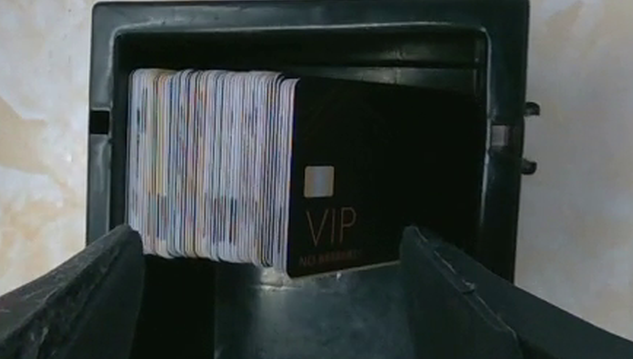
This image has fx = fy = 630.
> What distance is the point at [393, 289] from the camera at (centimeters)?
I'd say 24.2 cm.
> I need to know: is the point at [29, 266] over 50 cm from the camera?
No.
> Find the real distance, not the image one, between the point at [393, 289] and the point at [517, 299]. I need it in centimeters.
Around 14.3 cm.
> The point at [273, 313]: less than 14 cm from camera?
No.
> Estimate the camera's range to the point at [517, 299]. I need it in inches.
Roughly 4.0 in.
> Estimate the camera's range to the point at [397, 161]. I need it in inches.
Its depth is about 7.7 in.
